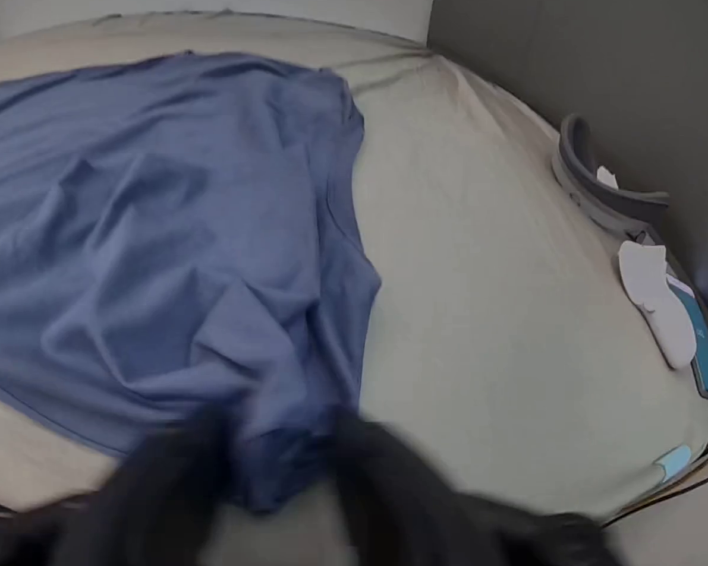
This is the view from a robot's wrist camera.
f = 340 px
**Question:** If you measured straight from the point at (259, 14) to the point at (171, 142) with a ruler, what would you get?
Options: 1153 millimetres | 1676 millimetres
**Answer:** 1153 millimetres

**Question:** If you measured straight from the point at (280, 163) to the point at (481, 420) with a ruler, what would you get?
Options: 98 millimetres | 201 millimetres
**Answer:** 201 millimetres

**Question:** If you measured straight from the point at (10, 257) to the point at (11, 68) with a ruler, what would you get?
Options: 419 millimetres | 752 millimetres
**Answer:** 752 millimetres

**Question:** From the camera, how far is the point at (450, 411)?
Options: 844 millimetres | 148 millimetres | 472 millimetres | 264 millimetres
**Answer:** 148 millimetres

